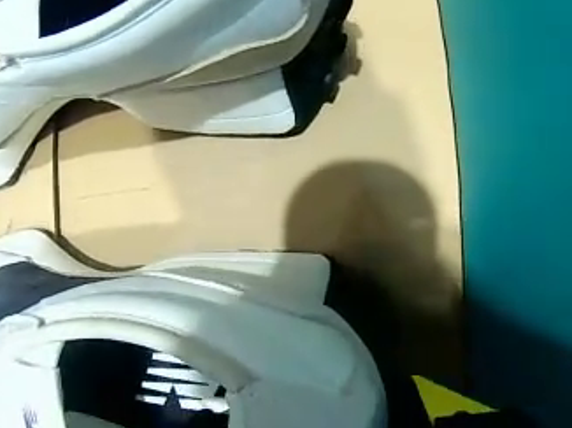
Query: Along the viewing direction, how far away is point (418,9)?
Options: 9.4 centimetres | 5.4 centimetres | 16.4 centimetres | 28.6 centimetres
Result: 16.4 centimetres
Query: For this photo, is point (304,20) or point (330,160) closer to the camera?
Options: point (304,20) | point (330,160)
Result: point (304,20)
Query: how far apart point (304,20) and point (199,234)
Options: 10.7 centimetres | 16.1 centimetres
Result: 10.7 centimetres
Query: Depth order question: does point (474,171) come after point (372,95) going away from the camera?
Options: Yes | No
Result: No
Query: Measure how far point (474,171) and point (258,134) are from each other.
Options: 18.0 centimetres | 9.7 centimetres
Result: 9.7 centimetres
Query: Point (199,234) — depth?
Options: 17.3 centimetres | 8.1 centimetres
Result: 17.3 centimetres
